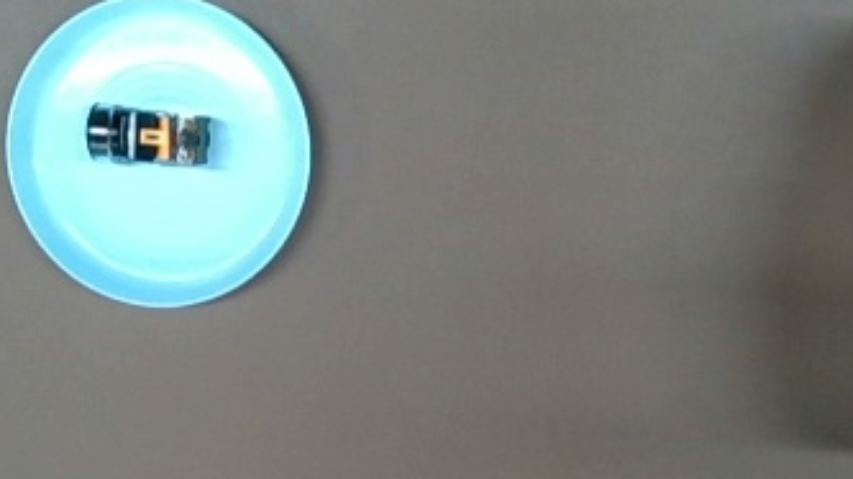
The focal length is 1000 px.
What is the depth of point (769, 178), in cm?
58.5
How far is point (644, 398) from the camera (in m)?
0.615
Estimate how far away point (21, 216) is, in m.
0.623
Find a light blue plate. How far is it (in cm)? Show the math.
Location: (154, 234)
Edges: (8, 149), (308, 149)
Size in the image = 308 − 8 = 300 px
Real size ≈ 18.2 cm
Distance = focal length × real size / size in the image = 1000 × 18.2 / 300 = 60.7 cm
